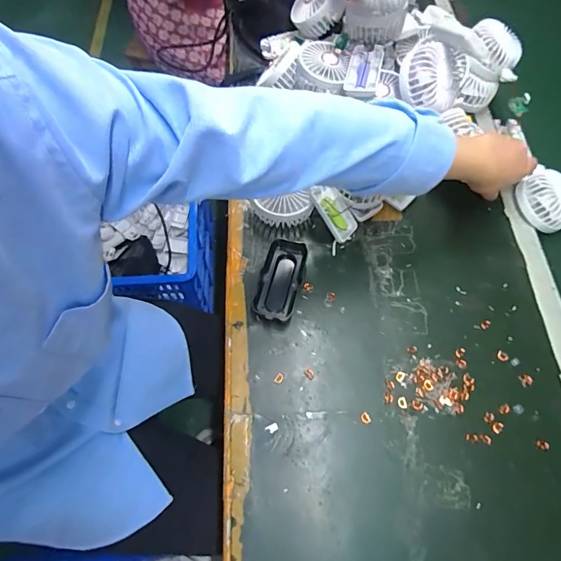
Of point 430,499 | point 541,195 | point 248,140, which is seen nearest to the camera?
point 248,140

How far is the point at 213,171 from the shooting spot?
282mm

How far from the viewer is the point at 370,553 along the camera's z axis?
1.279 feet

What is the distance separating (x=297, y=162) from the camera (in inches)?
12.73

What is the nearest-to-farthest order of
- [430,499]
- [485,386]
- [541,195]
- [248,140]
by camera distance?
1. [248,140]
2. [430,499]
3. [485,386]
4. [541,195]

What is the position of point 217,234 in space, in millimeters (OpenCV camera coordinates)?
(-219, -162, 1355)

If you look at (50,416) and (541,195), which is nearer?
(50,416)

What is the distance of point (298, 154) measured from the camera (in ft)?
1.036

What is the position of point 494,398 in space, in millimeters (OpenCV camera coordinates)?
(249, 137, 452)

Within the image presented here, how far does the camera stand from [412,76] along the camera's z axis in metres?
0.510

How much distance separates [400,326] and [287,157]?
280 millimetres

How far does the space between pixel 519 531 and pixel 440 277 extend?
291 mm

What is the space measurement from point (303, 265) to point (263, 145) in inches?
9.43

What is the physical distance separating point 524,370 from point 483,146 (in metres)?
0.269

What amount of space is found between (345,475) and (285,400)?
102 millimetres

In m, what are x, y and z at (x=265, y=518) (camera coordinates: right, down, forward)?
(-0.016, 0.247, 0.404)

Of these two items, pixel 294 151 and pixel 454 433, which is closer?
pixel 294 151

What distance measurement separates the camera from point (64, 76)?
8.76 inches

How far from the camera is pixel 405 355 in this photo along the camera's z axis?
1.564ft

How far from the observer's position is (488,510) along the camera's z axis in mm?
409

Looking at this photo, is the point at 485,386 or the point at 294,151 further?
the point at 485,386

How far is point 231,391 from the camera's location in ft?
1.507

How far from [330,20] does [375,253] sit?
36.6 cm
